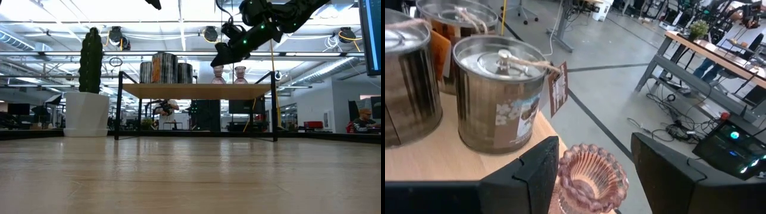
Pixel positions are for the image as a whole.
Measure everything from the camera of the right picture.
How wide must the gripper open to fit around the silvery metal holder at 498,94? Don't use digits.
Seven centimetres.
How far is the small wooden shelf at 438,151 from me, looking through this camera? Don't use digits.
Eighteen centimetres.
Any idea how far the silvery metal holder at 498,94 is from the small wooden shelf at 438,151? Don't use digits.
Nine centimetres.
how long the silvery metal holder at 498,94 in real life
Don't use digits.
Eleven centimetres.
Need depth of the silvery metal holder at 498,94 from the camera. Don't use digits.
Fifteen centimetres.
